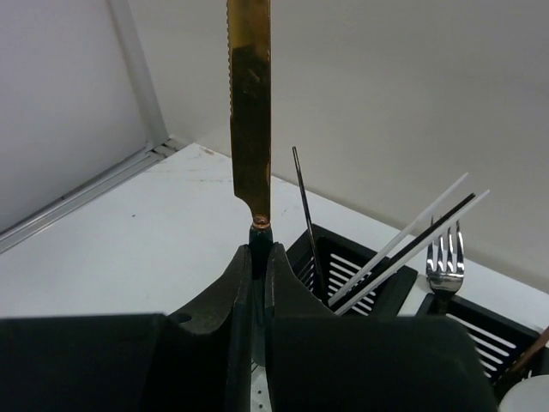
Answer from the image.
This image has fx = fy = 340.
Range to the point at x=533, y=287? [mm] Answer in JSON. -> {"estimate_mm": 424}
Range to the point at x=93, y=286? [mm] Answer in JSON. -> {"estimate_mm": 450}
Range to the point at x=430, y=170? [mm] Answer in JSON. -> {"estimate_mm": 423}
Range to the point at x=124, y=52? [mm] Answer in JSON. -> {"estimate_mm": 683}
Range to the point at x=226, y=213? [mm] Answer in JSON. -> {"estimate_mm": 546}
Range to the point at x=53, y=91? [mm] Answer in JSON. -> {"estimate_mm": 614}
